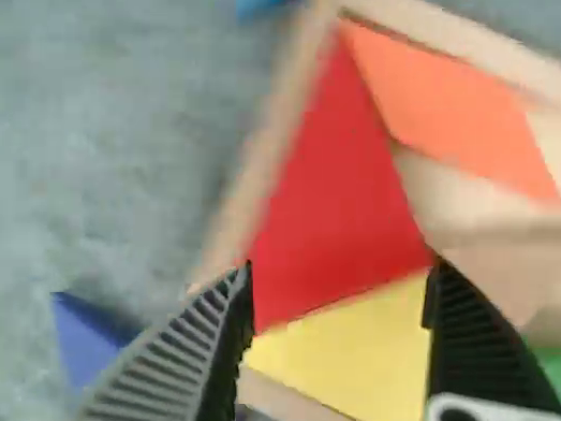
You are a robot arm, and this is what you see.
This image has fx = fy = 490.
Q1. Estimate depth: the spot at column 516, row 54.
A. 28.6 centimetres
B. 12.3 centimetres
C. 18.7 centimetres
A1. B.

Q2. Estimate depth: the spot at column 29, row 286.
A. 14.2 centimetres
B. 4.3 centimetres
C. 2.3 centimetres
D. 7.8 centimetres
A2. A.

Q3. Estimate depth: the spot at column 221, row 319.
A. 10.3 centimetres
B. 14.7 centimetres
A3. A.

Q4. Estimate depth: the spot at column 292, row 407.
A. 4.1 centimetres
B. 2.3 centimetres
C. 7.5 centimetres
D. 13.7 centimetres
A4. D.

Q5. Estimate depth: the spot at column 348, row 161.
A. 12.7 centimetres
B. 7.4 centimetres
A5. A.

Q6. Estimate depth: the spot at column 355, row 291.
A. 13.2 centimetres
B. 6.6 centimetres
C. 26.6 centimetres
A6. A.

